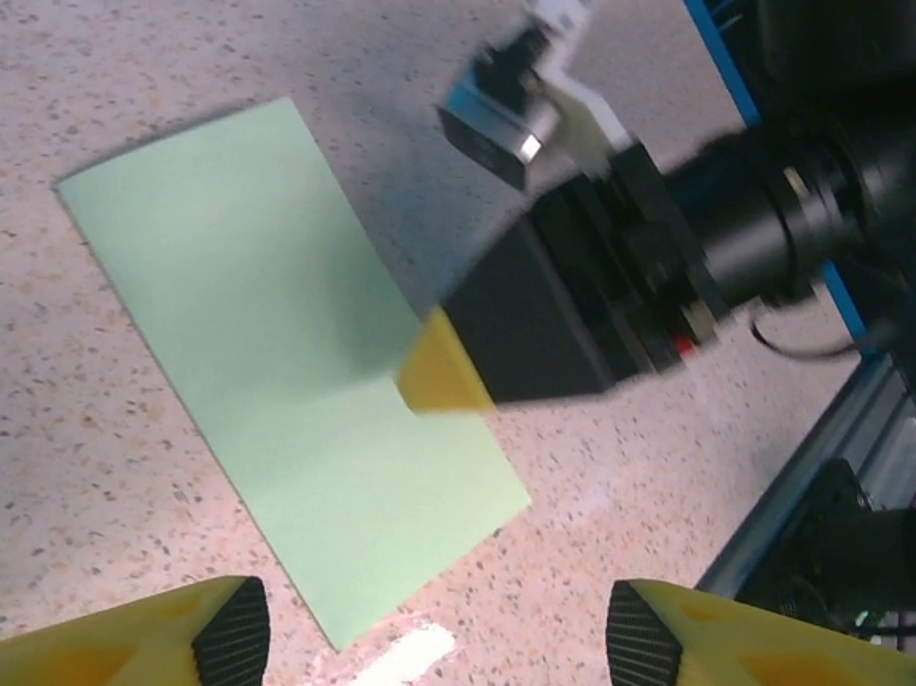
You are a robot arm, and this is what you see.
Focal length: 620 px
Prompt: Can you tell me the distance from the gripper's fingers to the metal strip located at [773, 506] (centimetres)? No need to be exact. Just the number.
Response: 40

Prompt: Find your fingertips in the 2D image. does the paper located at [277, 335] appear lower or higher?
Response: higher

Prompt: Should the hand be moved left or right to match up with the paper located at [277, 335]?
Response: left

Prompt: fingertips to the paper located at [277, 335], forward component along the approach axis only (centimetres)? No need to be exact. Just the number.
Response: 16

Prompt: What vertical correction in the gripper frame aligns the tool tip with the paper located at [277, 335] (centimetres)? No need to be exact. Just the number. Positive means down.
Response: 2

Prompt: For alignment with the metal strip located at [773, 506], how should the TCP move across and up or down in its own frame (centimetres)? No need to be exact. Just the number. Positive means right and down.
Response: 23, 19

